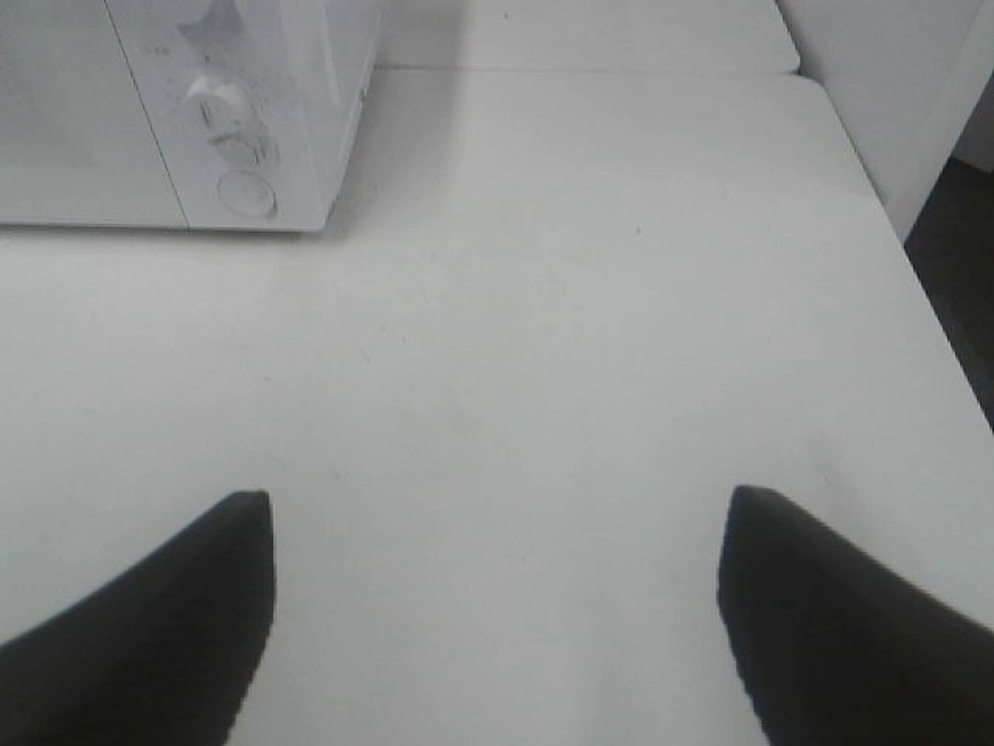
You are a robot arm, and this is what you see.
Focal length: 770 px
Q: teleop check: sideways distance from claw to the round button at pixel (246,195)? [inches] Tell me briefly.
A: It comes to 6.1 inches to the left.
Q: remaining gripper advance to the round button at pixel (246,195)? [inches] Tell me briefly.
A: Approx. 16.1 inches.
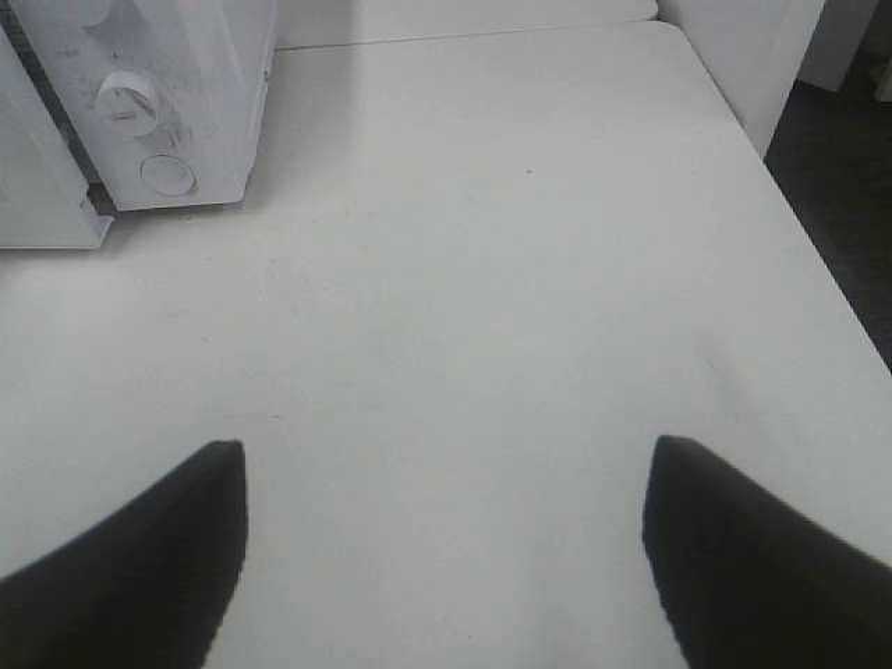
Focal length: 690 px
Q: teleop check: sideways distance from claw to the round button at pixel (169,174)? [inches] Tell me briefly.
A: It comes to 7.3 inches to the left.
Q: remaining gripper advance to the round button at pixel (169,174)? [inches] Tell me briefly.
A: Approx. 15.6 inches.
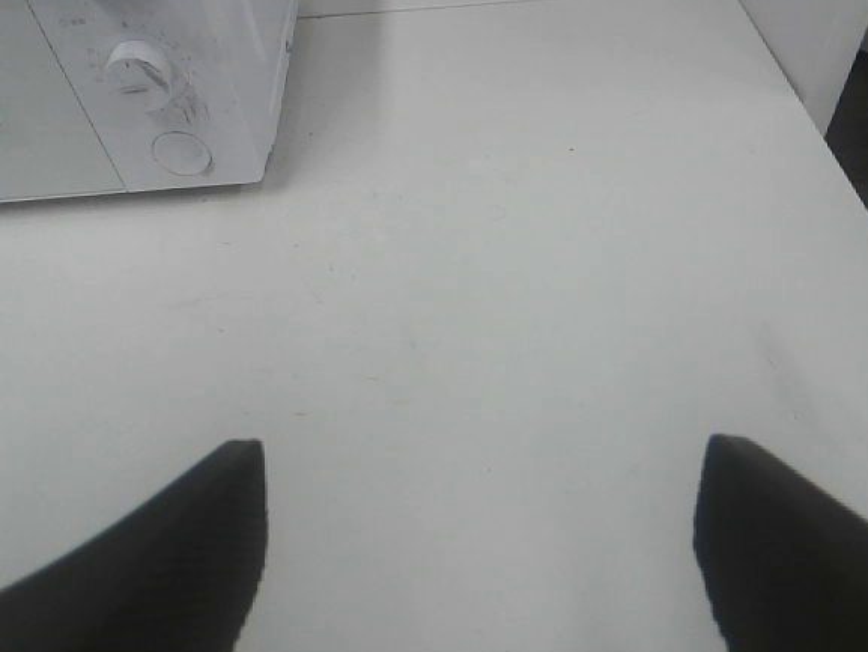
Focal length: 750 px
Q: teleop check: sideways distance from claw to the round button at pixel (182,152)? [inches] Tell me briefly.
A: It comes to 7.3 inches to the left.
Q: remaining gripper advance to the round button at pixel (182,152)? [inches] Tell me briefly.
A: Approx. 15.6 inches.
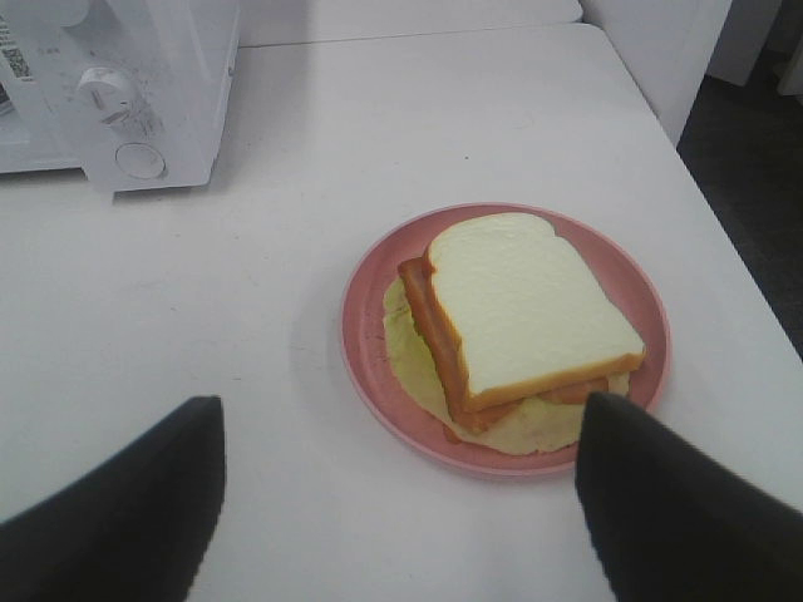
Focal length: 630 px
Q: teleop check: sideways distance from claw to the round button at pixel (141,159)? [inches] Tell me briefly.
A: It comes to 7.6 inches to the left.
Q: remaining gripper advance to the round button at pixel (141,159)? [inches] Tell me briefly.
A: Approx. 15.5 inches.
